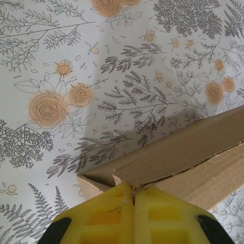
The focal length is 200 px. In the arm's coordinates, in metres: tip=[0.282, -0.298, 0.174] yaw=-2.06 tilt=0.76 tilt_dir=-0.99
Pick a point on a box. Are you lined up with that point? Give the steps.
Box: pixel (212, 145)
Spot straight below the gripper: (79, 174)
Offset right in the image ~ 0.059 m
Offset up in the image ~ 0.023 m
Image right, in the arm's axes = (cos(yaw), sin(yaw)) = (cos(-2.06), sin(-2.06)) = (-0.470, -0.883)
Image up, in the arm's axes = (-sin(yaw), cos(yaw)) = (0.883, -0.470)
Move = offset right * image right + offset up * image up = 0.059 * (-0.470, -0.883) + 0.023 * (0.883, -0.470) = (-0.007, -0.063) m
New position = tip + move = (0.282, -0.298) + (-0.007, -0.063) = (0.275, -0.361) m
Length of the move = sqrt((-0.007)**2 + (-0.063)**2) = 0.063 m
Lined up (within 0.02 m)? 0.063 >= 0.02, so no
